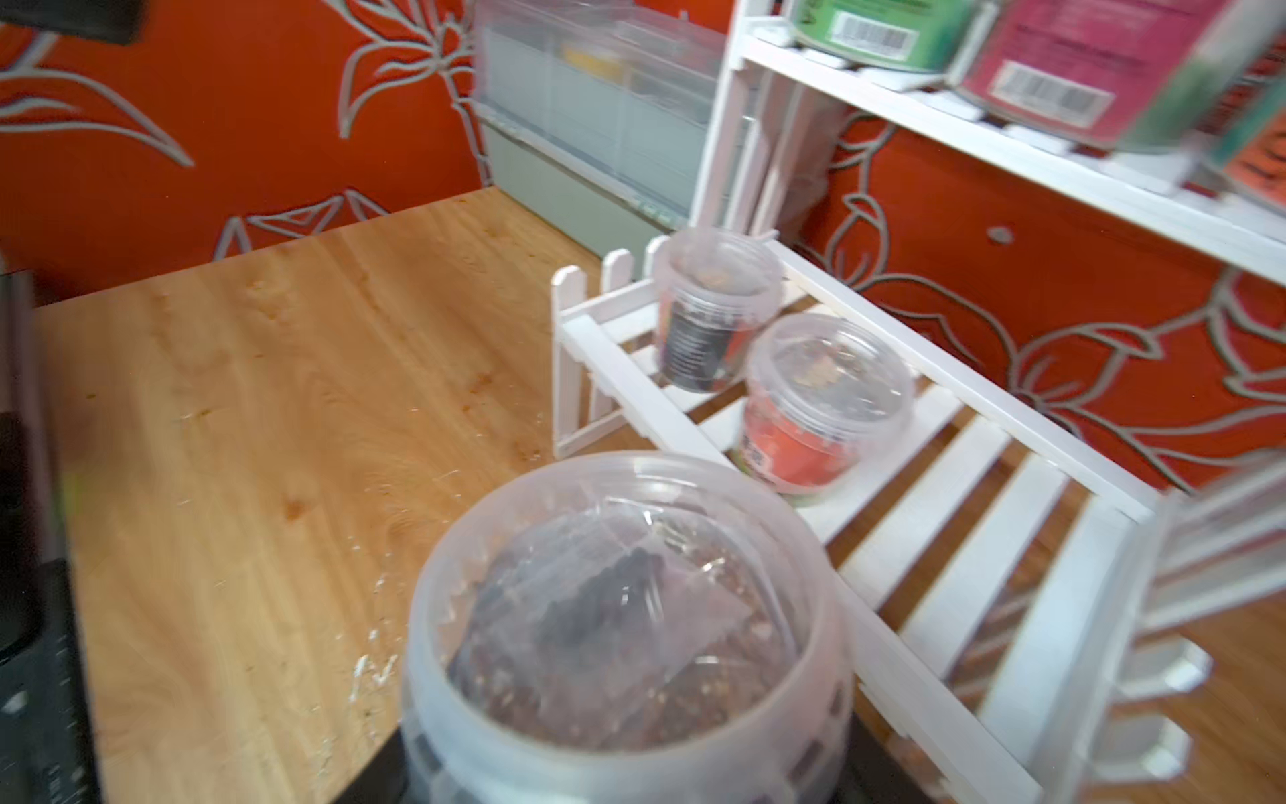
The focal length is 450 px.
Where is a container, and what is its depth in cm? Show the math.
Position in the image: (717, 272)
Opposite edges: (660, 310), (777, 310)
Apparent size = 777 − 660 = 117 px
Real size ≈ 5.9 cm
Depth = focal length × real size ÷ apparent size = 450 × 5.9 ÷ 117 = 22.7 cm
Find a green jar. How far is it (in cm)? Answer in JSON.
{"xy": [904, 35], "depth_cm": 19.0}
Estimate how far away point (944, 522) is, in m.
0.228
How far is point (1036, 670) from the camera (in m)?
0.182
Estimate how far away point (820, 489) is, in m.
0.210
